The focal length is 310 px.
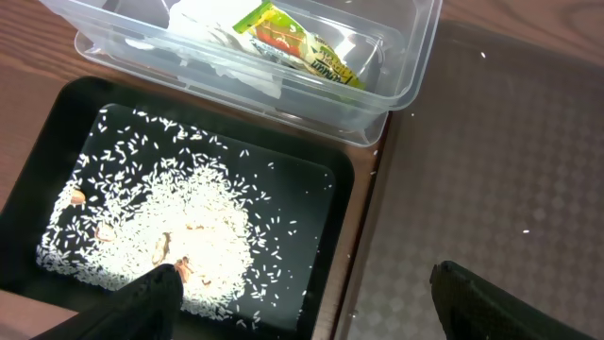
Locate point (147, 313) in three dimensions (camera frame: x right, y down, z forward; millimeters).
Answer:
(-41, 38, 80)

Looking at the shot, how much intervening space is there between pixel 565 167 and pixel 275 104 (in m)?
0.32

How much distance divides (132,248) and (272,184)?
0.14 meters

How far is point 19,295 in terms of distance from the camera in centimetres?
26.7

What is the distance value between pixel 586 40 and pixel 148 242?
1.744 feet

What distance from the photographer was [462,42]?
34.8cm

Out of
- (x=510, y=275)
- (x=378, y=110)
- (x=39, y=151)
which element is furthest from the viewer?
(x=510, y=275)

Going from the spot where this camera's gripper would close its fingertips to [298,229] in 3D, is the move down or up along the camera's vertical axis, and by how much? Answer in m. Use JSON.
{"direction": "down", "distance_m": 0.024}

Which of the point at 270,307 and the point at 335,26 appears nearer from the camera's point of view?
the point at 270,307

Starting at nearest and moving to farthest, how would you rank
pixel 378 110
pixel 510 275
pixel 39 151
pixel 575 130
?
pixel 378 110 → pixel 39 151 → pixel 510 275 → pixel 575 130

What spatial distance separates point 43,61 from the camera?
1.046 feet

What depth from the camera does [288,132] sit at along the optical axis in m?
0.31

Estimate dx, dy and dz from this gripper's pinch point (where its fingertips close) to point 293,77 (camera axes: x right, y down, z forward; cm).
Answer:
(-0.7, -10.0, 12.6)

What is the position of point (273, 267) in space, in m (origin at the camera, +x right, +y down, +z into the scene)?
(-0.029, 0.092, 0.288)

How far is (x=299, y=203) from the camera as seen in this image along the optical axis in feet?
0.99

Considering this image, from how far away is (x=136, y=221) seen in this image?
0.29 m

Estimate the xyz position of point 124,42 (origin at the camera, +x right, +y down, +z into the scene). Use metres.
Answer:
(-0.159, -0.113, 0.267)

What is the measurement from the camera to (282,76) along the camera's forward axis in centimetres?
22.7

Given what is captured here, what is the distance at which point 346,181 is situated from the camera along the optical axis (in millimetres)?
296

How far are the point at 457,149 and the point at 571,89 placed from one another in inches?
6.28

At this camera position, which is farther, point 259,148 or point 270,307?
point 259,148

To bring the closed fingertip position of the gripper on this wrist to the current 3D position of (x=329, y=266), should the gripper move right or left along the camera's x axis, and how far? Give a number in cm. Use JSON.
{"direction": "right", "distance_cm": 2.4}

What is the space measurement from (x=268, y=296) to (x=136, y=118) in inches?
8.61

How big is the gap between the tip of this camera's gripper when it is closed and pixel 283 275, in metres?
0.20

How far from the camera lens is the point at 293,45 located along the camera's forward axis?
0.995 ft

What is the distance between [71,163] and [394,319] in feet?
1.13

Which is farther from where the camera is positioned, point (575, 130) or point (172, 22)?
point (575, 130)
